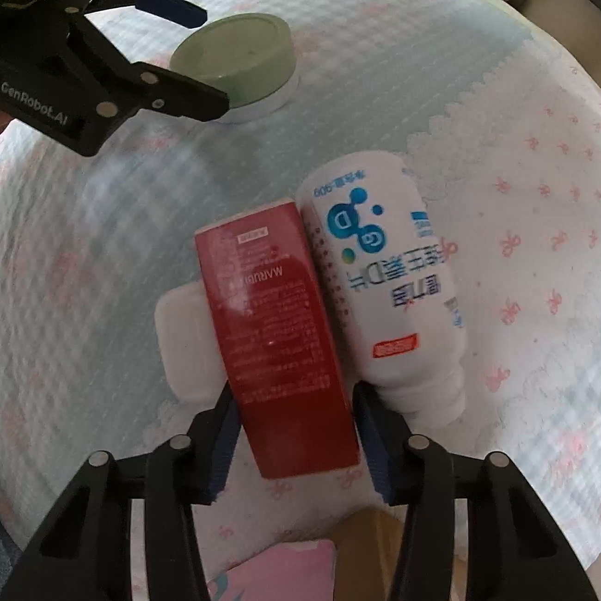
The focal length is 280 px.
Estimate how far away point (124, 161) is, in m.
0.13
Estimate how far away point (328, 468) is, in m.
0.10
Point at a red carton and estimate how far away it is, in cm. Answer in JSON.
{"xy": [276, 345], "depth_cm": 9.6}
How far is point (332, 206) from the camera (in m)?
0.09
